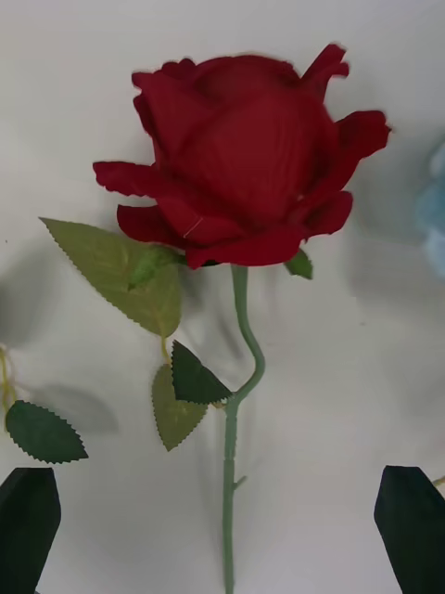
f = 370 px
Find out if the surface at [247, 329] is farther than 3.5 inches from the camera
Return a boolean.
true

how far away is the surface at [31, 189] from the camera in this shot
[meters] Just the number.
0.162

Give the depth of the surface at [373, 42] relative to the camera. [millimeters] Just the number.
149

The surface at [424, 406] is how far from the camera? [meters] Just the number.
0.209

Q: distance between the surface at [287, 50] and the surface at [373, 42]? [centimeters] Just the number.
3.6

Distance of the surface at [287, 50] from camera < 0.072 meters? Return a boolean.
false

